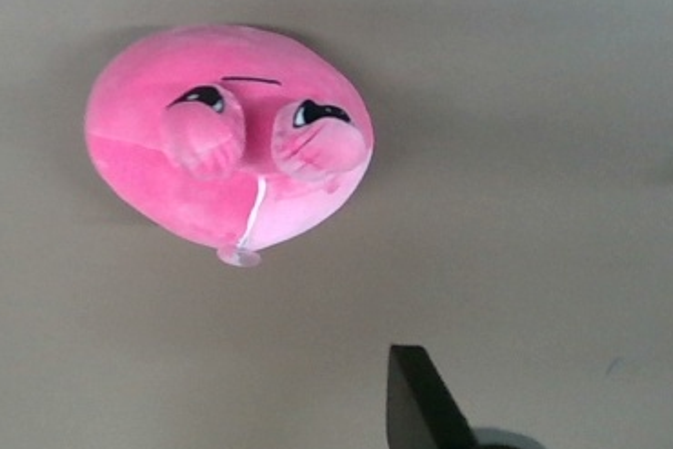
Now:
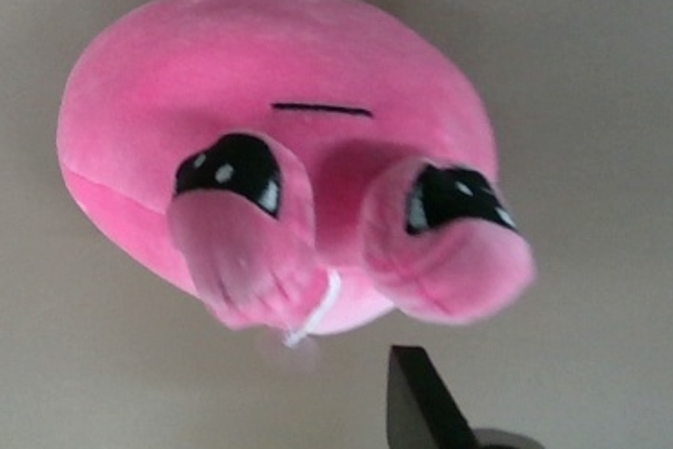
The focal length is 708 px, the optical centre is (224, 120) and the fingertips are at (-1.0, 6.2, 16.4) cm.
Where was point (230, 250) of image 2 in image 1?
[195, 129]
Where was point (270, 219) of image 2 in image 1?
[216, 114]
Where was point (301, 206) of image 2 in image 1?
[236, 116]
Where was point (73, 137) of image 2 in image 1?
[98, 112]
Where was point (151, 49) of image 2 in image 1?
[150, 55]
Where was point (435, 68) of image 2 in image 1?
[324, 66]
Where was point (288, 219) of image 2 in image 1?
[227, 116]
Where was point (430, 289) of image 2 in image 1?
[306, 154]
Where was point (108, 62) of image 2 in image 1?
[122, 67]
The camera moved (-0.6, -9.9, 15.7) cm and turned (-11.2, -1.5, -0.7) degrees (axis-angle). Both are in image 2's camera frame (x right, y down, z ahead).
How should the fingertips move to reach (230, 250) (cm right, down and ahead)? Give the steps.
In image 1: (195, 129)
Lens distortion: small
Corrected for the turn = (195, 129) rotated by (11.2, 1.5, 0.7) degrees = (214, -11)
Shift in y = -11 - 250 = -261 px
Pixels from centre = -11 - 120 = -131 px
Depth = (focal length · move down - pixels from centre · move ahead) / shift = (708 · (-9.9) - (-131) · 15.7) / (-261) = (-7009.2 - (-2056.7)) / (-261) = -4952.5 / (-261) = 19.0 cm
Right of the camera = (x - centre x) · depth / focal length = (230 - 224) · 19.0 / 708 = 0.2 cm
Down from the camera = (y - centre y) · depth / focal length = (250 - 120) · 19.0 / 708 = 3.5 cm
From the fingertips = (right, down, depth) - fingertips = (0.2, 3.5, 19.0) - (-1.0, 6.2, 16.4) = (1.2, -2.7, 2.6) cm
Between the fingers? no
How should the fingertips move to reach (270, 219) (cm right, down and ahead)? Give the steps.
In image 1: (216, 114)
Lens distortion: small
Corrected for the turn = (216, 114) rotated by (11.2, 1.5, 0.7) degrees = (236, -26)
Shift in y = -26 - 219 = -245 px
Pixels from centre = -26 - 120 = -146 px
Depth = (focal length · move down - pixels from centre · move ahead) / shift = (708 · (-9.9) - (-146) · 15.7) / (-245) = (-7009.2 - (-2292.2)) / (-245) = -4717 / (-245) = 19.3 cm
Right of the camera = (x - centre x) · depth / focal length = (270 - 224) · 19.3 / 708 = 1.3 cm
Down from the camera = (y - centre y) · depth / focal length = (219 - 120) · 19.3 / 708 = 2.7 cm
From the fingertips = (right, down, depth) - fingertips = (1.3, 2.7, 19.3) - (-1.0, 6.2, 16.4) = (2.3, -3.5, 2.9) cm
Between the fingers? no
